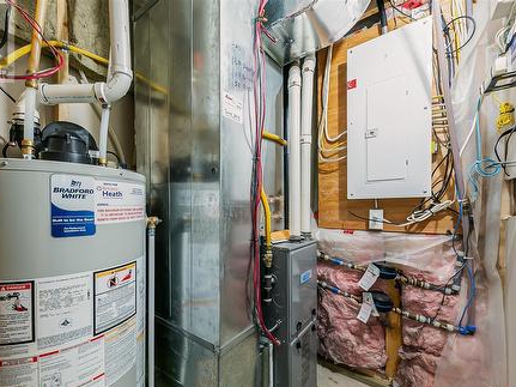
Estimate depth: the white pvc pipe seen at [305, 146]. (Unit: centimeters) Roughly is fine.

152 cm.

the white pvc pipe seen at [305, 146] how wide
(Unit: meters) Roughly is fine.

0.05 m.

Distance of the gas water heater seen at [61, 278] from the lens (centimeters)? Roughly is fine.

72 cm.

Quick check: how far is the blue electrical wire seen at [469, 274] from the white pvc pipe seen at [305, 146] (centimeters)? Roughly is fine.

96 cm.

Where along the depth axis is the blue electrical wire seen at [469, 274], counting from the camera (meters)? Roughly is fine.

1.28 m.

